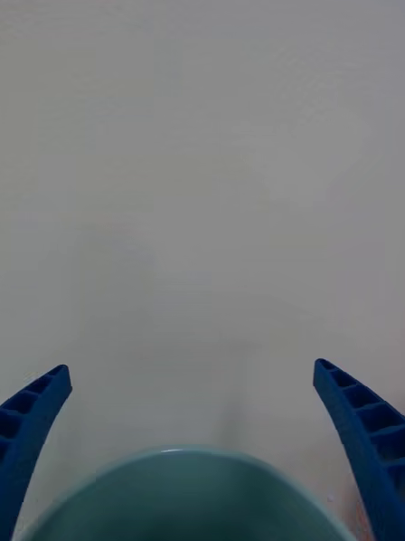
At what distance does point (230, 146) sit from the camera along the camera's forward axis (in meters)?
0.18

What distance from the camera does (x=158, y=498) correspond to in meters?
0.20

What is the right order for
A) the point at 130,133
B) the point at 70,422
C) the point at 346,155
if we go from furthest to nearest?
the point at 70,422, the point at 346,155, the point at 130,133

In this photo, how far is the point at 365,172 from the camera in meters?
0.20

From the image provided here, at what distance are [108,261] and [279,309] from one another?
0.11 metres

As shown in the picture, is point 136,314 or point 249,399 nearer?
point 136,314

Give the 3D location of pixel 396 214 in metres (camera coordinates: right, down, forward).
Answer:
(0.113, -0.033, 0.209)

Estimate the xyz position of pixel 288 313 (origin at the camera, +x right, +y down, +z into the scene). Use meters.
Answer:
(0.053, 0.026, 0.219)

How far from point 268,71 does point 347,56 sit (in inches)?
1.68

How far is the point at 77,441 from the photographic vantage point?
221mm

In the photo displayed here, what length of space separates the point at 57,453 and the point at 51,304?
0.10 metres

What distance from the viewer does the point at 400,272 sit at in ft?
0.73

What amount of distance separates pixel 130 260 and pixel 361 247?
13.5cm

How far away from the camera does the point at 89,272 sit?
0.19m

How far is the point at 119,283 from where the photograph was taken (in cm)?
19.2

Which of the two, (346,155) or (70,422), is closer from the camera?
(346,155)

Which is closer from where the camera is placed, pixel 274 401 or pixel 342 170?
pixel 342 170

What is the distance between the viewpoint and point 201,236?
0.627 ft

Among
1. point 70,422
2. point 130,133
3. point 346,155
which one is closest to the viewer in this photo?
point 130,133

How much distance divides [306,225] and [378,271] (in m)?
0.06

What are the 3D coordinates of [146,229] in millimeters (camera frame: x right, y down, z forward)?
(-29, -21, 184)

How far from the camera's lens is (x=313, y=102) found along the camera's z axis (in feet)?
0.59

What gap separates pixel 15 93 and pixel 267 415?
0.776 feet
